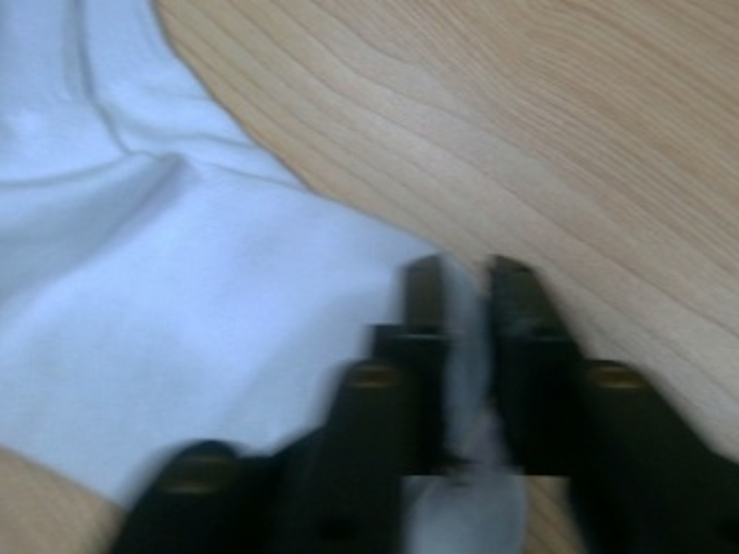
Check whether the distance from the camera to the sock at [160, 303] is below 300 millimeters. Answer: Yes.
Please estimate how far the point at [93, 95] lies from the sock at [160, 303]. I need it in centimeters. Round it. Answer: 7
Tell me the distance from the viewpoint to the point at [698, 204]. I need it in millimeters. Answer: 132
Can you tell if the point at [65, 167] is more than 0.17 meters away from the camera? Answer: No.
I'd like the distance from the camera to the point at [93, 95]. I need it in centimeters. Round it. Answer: 15
